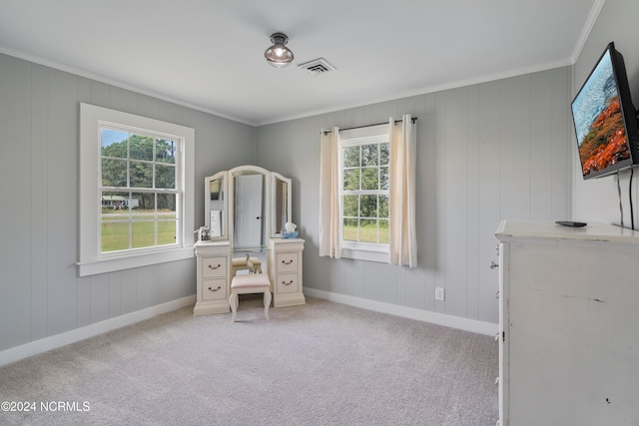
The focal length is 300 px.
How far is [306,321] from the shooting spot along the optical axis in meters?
3.19

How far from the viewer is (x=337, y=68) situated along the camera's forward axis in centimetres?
269

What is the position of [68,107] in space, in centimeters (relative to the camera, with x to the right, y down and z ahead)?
(-224, -95, 266)

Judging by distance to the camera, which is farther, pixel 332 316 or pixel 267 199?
pixel 267 199

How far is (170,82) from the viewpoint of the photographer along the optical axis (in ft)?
9.84

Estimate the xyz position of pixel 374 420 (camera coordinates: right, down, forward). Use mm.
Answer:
(322, 1207, 1732)

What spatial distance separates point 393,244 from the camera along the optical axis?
10.7 ft

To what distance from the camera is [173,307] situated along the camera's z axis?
11.6ft

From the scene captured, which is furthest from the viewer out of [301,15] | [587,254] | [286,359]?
[286,359]

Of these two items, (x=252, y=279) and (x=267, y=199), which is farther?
(x=267, y=199)

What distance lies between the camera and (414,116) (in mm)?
3211

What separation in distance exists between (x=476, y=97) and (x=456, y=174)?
0.75m

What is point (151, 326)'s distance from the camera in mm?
3041

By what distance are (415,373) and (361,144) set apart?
8.23ft

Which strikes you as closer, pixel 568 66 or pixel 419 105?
pixel 568 66

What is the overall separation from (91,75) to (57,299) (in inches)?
81.1

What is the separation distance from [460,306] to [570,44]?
2382 mm

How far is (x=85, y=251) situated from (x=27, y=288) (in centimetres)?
47

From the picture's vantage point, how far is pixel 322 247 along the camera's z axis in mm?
3814

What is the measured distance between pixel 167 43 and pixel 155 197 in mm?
1747

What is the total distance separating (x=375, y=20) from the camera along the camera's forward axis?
6.46 ft

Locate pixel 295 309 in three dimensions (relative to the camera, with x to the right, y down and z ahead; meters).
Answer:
(-0.29, 1.15, 3.55)

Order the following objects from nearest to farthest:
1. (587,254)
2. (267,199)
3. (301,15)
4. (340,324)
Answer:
(587,254) → (301,15) → (340,324) → (267,199)
